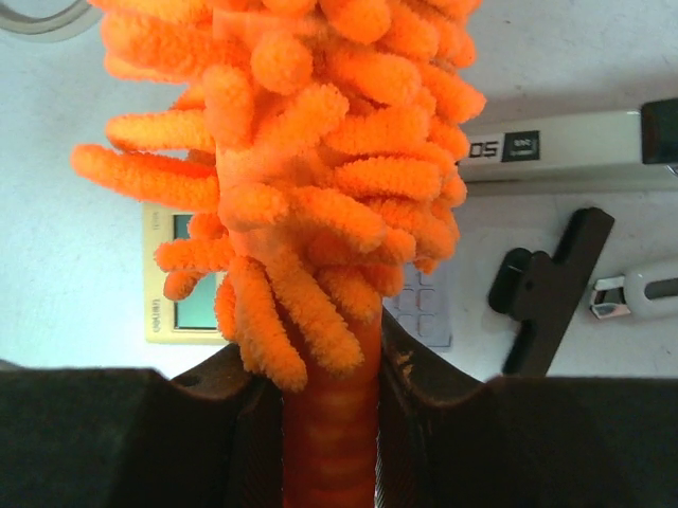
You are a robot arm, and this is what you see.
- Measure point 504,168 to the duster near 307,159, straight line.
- Approximately 5.3 in.
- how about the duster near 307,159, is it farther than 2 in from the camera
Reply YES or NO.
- YES.
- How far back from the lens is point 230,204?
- Approximately 2.9 in.
